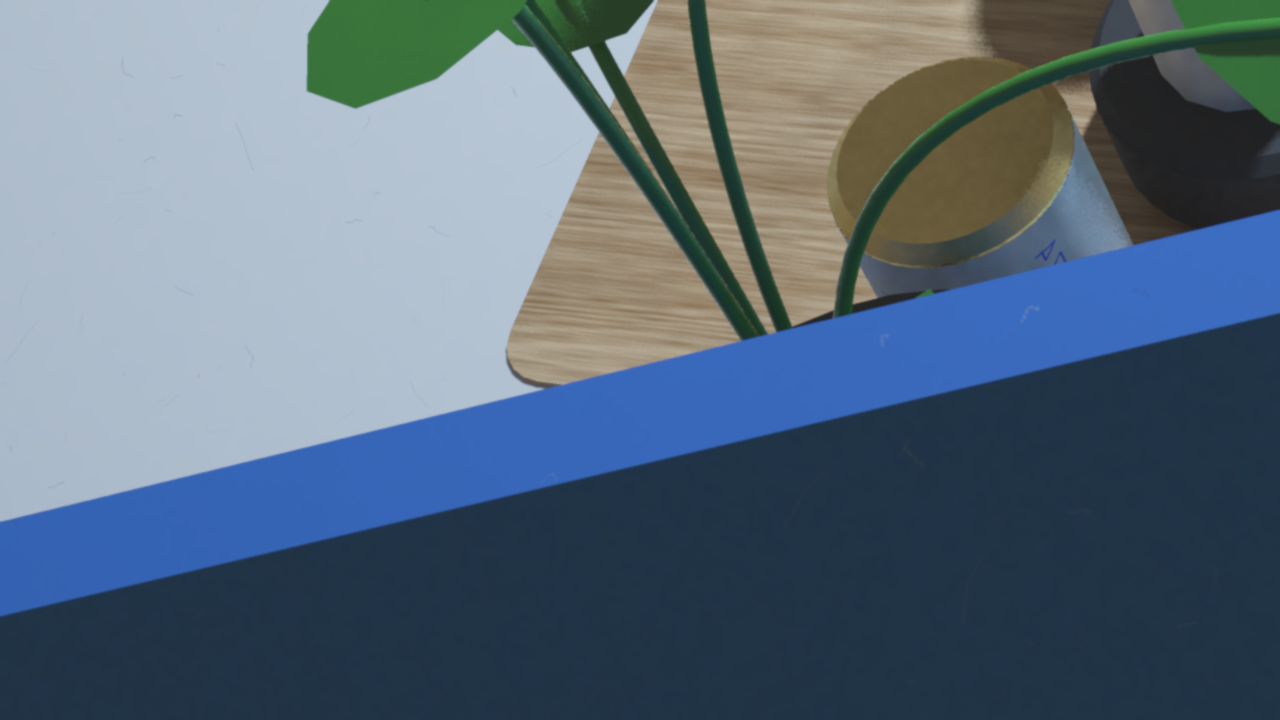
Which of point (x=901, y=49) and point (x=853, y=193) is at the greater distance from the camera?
point (x=901, y=49)
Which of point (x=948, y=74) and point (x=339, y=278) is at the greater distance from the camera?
point (x=339, y=278)
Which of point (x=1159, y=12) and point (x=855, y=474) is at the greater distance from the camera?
point (x=1159, y=12)
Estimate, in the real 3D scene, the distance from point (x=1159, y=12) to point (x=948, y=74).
about 7.9 cm
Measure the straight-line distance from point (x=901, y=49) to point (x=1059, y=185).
about 21.3 cm
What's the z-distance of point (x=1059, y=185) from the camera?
about 110.7 cm
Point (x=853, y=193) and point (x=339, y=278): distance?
about 26.6 cm
